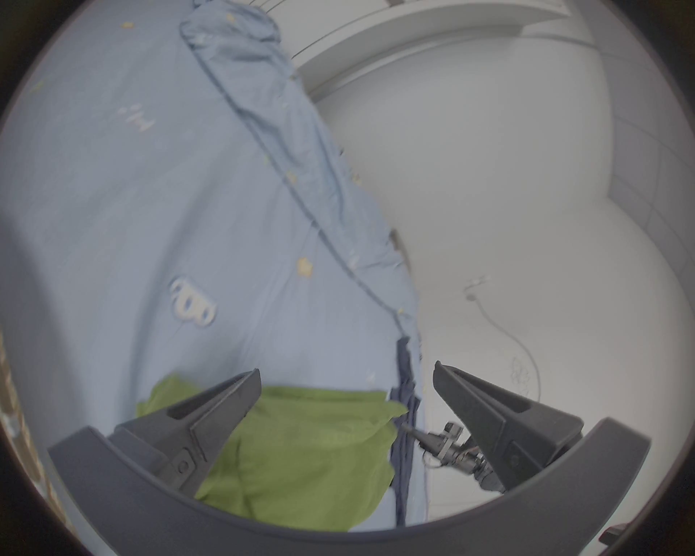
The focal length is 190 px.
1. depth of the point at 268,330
roughly 21.5 cm
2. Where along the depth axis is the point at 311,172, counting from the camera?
roughly 36.7 cm
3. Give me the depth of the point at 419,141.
roughly 106.3 cm
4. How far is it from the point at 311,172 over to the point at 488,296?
roughly 131.1 cm
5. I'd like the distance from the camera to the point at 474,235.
roughly 148.4 cm
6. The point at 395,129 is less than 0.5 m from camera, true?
no
